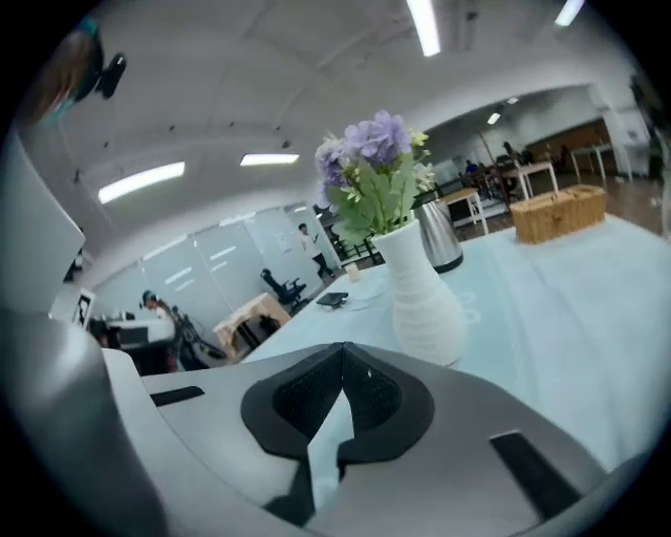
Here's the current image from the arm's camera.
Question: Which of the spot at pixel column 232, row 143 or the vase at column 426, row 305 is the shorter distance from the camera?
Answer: the vase at column 426, row 305

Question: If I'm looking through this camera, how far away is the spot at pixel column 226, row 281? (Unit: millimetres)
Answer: 2648 mm

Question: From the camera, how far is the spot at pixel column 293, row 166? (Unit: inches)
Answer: 158 in

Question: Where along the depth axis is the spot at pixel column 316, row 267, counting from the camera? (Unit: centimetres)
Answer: 418 cm

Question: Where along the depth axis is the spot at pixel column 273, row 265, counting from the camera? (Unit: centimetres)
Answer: 338 cm

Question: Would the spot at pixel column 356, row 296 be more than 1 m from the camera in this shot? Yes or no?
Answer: no

